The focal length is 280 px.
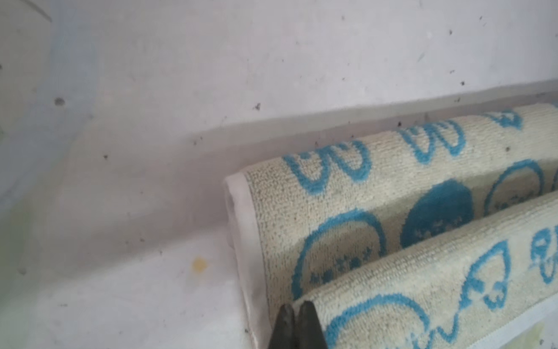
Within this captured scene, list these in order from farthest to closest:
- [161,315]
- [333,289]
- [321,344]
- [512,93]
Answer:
[512,93] > [161,315] > [333,289] > [321,344]

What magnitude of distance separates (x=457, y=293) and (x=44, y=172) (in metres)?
0.170

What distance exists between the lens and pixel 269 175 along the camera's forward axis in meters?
0.110

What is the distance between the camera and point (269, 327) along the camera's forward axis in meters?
0.116

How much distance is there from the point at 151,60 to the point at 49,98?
0.120 ft

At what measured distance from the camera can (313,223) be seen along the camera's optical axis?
0.370 ft

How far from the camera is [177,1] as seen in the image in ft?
0.371

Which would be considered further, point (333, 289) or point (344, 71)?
point (344, 71)

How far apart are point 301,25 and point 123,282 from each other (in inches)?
5.01

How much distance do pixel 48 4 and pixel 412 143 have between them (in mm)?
151

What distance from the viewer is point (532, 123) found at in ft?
0.498

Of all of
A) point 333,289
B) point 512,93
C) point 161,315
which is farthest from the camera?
point 512,93

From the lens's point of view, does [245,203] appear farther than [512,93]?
No

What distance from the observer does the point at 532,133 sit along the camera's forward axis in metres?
0.151

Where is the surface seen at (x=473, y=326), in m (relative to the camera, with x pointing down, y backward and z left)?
(0.079, -0.157, -0.109)

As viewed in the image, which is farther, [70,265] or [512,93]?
[512,93]

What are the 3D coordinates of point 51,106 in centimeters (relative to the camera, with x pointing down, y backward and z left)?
(-2.3, -10.7, 8.1)

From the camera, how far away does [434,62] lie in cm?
15.2

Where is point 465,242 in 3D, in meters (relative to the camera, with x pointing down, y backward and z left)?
(0.028, -0.120, -0.081)

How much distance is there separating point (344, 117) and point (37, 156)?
125 millimetres

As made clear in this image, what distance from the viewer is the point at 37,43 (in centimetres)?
10.3

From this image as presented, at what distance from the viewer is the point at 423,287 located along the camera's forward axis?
0.372 ft
